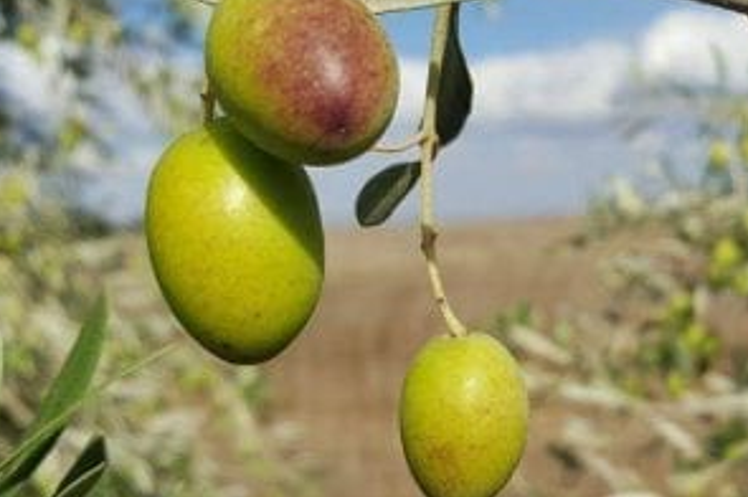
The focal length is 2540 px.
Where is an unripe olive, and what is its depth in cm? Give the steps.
Pixel: (234, 242)
Edges: (201, 128), (267, 358)
Size in pixels = sqrt((267 - 201)^2 + (358 - 128)^2) = 239 px
True size ≈ 2.6 cm
Distance = focal length * true size / size in pixels = 2540 * 2.6 / 239 = 27.6 cm
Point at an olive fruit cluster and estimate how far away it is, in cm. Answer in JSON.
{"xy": [259, 158], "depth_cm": 27.8}
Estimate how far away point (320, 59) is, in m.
0.256
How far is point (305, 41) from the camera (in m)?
0.256
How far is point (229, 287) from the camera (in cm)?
27.5
